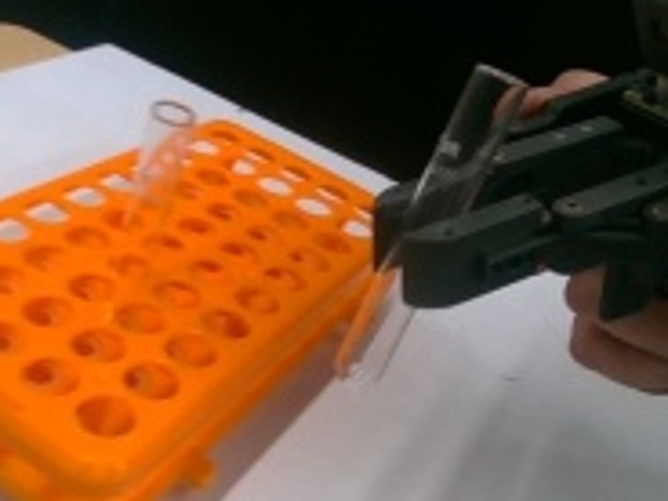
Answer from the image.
**Question:** Can you measure the spot at pixel (495, 277) to the spot at pixel (586, 197)? Give it in centimeters. Roughly is fine.
**Answer:** 4

**Question:** What is the depth separation between the spot at pixel (586, 197) and the spot at pixel (114, 194), the farther of the two? Give it in centimeters. Roughly is fine.
**Answer:** 10

**Question:** Hey, which is nearer the camera, the spot at pixel (186, 117) or the spot at pixel (557, 397)?
**Answer:** spot at pixel (186, 117)

**Question:** which one is more distant the spot at pixel (495, 277) or the spot at pixel (557, 107)
**Answer:** spot at pixel (557, 107)

